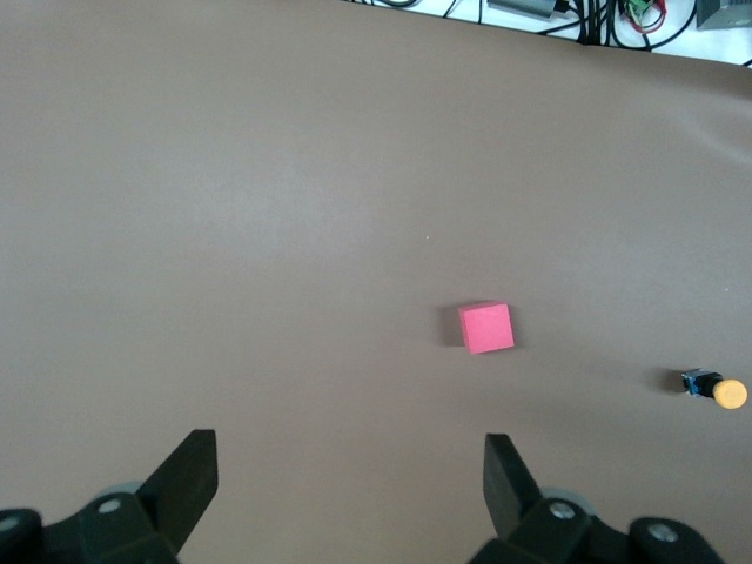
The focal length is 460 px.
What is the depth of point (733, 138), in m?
0.633
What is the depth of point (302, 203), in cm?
67.9
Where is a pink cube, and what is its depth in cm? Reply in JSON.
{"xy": [487, 323], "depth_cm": 61.1}
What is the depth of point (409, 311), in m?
0.675
